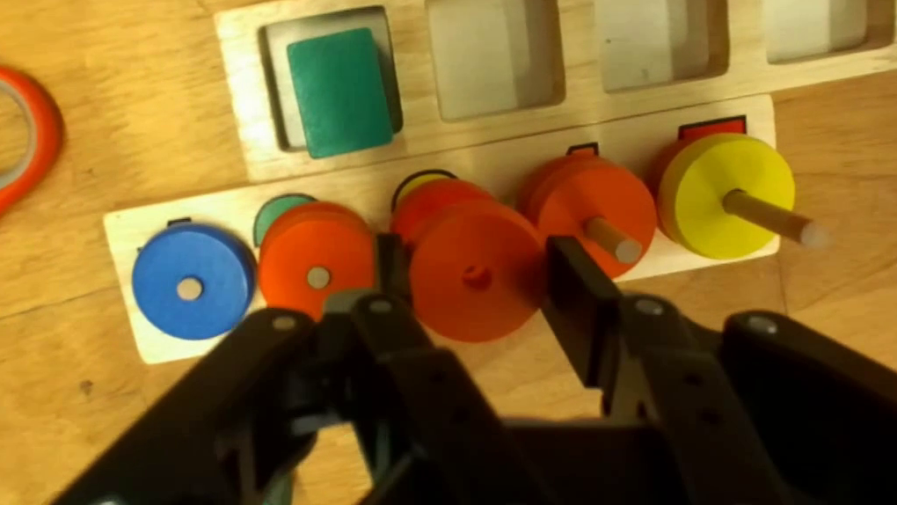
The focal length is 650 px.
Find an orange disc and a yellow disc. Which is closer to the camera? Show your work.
Orange disc: at (477, 306), depth: about 16.5 cm
Yellow disc: at (711, 196), depth: about 18.7 cm
Comparison: 16.5 < 18.7
Closer: orange disc
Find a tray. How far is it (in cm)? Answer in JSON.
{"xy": [577, 47], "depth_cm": 19.6}
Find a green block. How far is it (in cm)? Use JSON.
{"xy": [340, 91], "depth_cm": 17.5}
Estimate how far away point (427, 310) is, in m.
0.17
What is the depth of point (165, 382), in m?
0.23
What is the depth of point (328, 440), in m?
0.24
